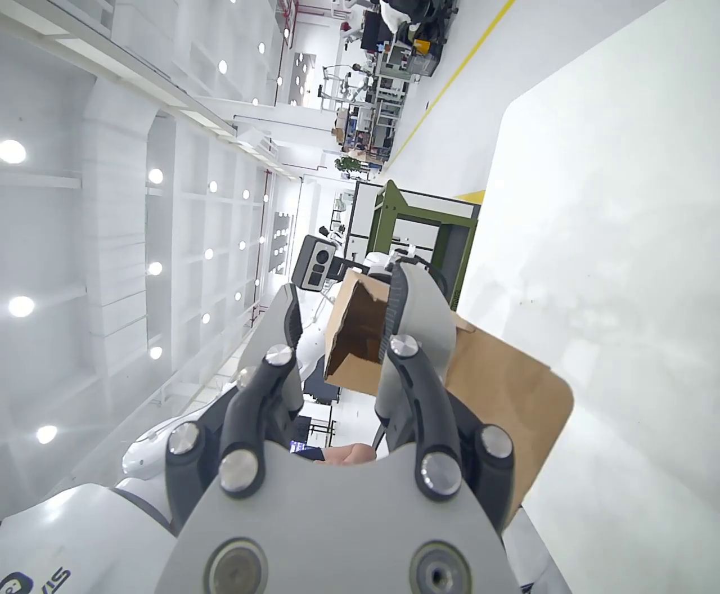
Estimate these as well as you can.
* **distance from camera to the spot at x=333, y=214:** 598.2 centimeters
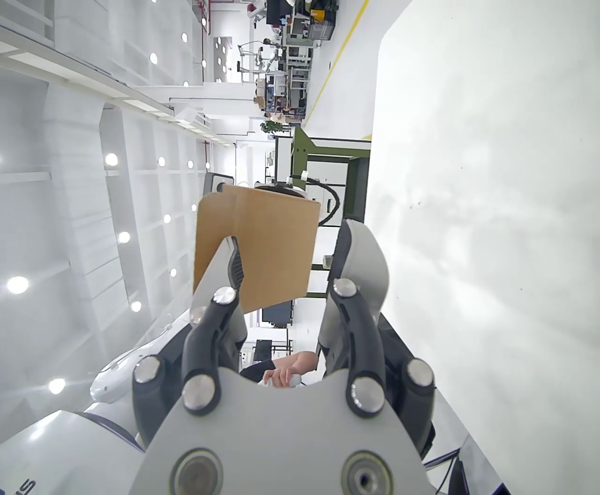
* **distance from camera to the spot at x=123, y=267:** 444.6 centimeters
